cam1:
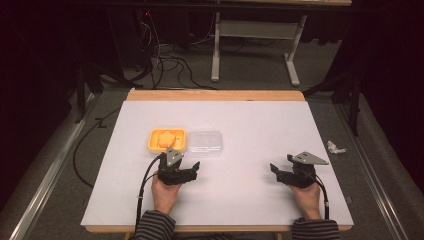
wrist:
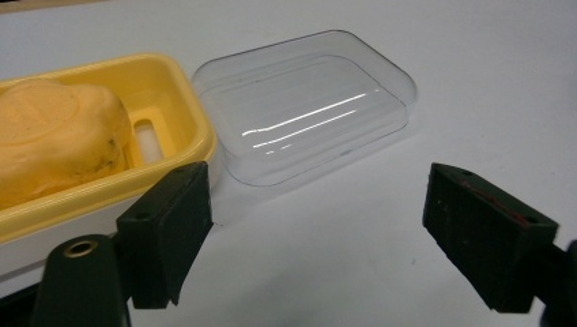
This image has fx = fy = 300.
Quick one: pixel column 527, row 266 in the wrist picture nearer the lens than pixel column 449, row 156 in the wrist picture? yes
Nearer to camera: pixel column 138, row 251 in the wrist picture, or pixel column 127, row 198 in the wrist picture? pixel column 138, row 251 in the wrist picture
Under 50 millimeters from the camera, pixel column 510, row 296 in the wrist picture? no
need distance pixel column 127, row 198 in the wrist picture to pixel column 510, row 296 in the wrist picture 207 millimeters
